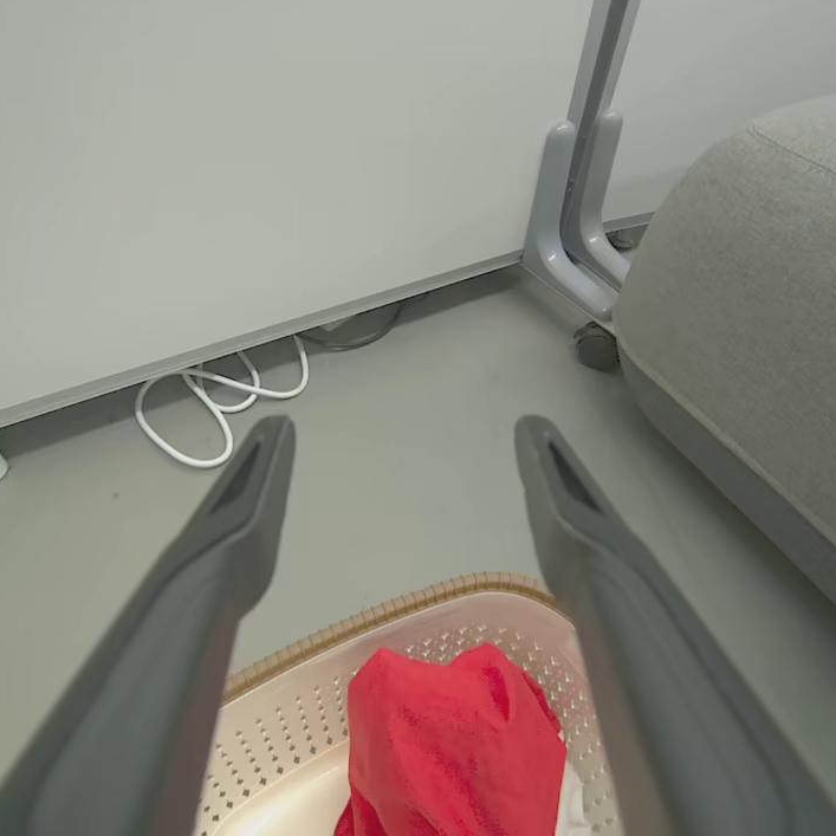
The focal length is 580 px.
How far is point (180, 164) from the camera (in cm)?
47.7
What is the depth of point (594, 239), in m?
0.800
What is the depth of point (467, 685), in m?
0.301
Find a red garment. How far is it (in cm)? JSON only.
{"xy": [452, 740], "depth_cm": 28.9}
